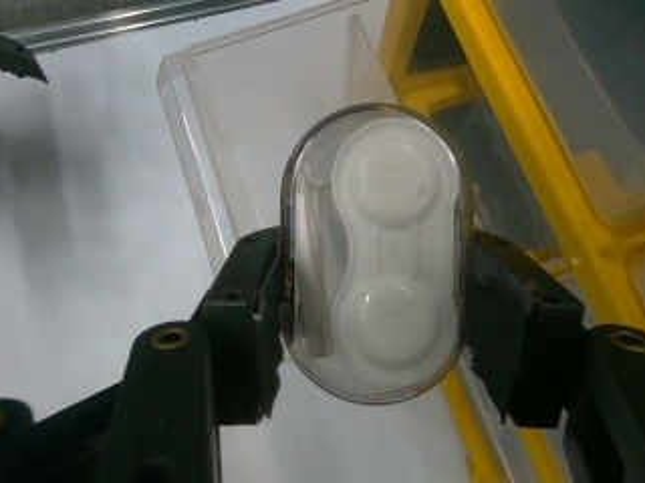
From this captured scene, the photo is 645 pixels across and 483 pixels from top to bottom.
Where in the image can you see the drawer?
[254,151]

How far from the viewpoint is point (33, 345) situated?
320 millimetres

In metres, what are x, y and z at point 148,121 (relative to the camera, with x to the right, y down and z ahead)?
(-0.147, -0.101, 0.369)

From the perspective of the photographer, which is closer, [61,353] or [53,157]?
[61,353]

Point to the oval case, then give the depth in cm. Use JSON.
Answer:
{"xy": [375, 250], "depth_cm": 8.1}

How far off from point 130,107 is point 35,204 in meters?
0.109

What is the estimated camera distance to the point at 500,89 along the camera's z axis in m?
0.139

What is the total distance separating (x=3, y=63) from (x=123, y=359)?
0.674ft

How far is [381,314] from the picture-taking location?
8.1 cm

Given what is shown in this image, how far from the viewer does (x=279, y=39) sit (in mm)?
179

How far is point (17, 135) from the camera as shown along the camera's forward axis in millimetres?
363

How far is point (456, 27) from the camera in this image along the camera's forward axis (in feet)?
0.501

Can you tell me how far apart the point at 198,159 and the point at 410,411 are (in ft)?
0.799

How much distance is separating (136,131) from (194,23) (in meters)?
0.117

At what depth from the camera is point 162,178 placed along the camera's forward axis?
14.03 inches

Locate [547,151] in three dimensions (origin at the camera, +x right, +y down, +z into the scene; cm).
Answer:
(6.8, -2.7, 13.1)

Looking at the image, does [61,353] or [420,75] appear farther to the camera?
[61,353]

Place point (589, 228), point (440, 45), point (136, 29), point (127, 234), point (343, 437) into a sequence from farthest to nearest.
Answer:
point (136, 29) > point (127, 234) > point (343, 437) > point (440, 45) > point (589, 228)

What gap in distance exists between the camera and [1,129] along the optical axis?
1.195 feet
